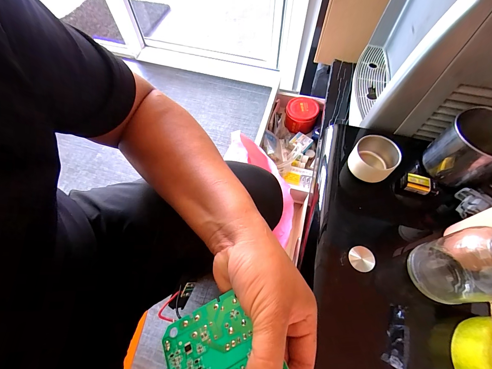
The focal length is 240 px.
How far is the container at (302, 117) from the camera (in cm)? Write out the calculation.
Edge pixels: (304, 96), (304, 134)
True size ≈ 12.2 cm
Size in the image = 134 - 96 = 38 px
Depth = focal length · true size / size in the image = 240 · 12.2 / 38 = 77.1 cm
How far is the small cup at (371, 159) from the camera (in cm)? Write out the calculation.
Edge pixels: (390, 139), (358, 179)
True size ≈ 8.2 cm
Size in the image = √((390 - 358)² + (179 - 139)²) = 51 px
Depth = focal length · true size / size in the image = 240 · 8.2 / 51 = 38.6 cm
